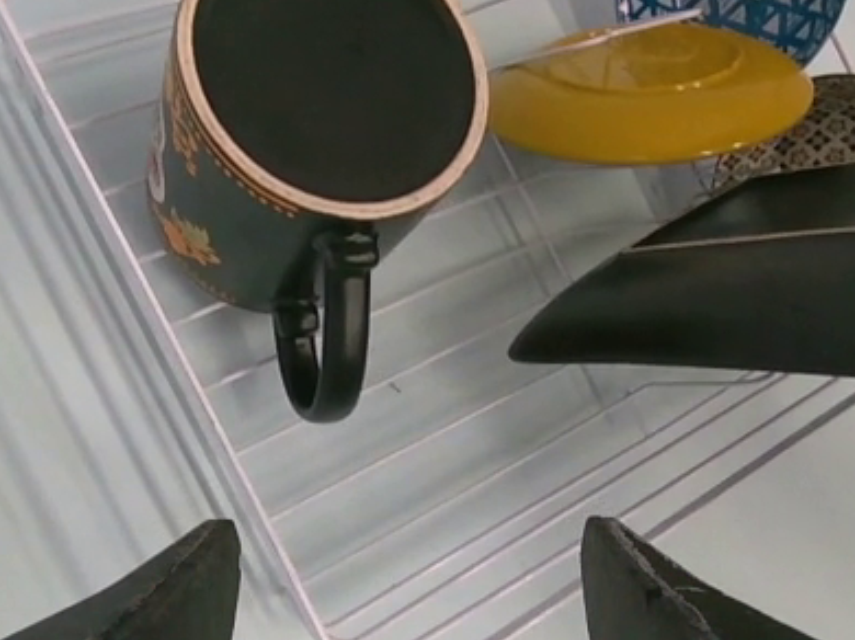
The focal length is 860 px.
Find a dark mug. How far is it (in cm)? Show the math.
Location: (312, 115)
Edge pixels: (163, 92), (422, 217)
Apparent size = sqrt((422 - 163)**2 + (217 - 92)**2) = 288 px
True size ~ 8.6 cm
Depth = focal length * true size / apparent size = 860 * 8.6 / 288 = 25.7 cm
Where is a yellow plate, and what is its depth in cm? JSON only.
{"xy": [652, 93], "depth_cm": 34.3}
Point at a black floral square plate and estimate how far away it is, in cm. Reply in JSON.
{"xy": [827, 268], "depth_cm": 27.4}
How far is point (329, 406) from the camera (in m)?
0.30
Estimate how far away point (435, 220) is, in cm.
40.8
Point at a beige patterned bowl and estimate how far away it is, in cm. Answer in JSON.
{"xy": [838, 121], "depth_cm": 40.4}
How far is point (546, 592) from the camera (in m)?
0.41
